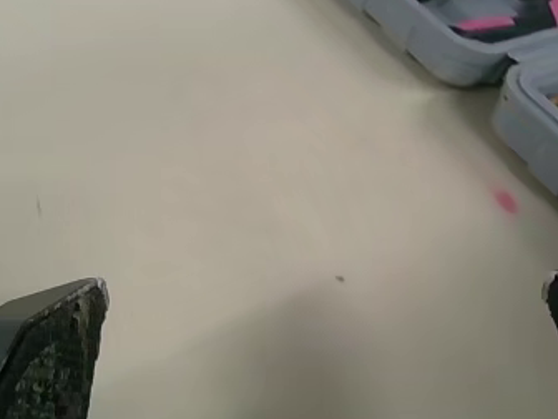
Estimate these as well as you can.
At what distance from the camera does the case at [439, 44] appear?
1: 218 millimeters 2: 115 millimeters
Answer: 1: 218 millimeters
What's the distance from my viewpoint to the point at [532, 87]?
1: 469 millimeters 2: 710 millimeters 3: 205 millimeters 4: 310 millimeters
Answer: 3: 205 millimeters
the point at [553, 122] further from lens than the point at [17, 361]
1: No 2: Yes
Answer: 2: Yes
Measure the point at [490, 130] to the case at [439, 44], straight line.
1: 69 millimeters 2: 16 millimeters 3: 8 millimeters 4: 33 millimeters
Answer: 4: 33 millimeters
